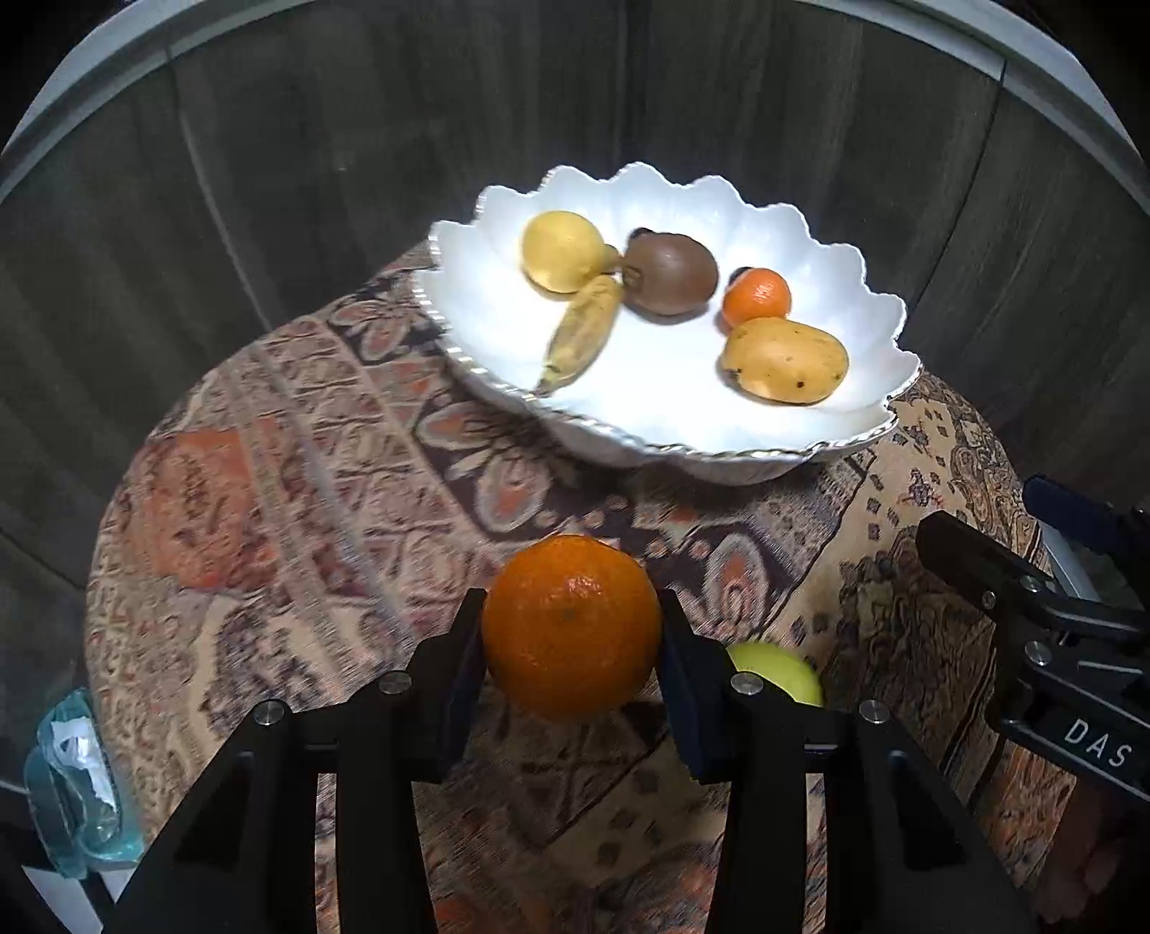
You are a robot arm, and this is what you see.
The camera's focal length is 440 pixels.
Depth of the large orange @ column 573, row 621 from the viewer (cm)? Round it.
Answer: About 9 cm.
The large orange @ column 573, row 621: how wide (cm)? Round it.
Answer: About 4 cm.
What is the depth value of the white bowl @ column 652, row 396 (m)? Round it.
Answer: About 0.23 m.
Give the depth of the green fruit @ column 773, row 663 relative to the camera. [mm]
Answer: About 125 mm.
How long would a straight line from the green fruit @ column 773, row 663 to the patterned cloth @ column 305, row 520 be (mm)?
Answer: About 216 mm.
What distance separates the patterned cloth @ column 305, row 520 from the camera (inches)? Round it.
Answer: About 8 in.
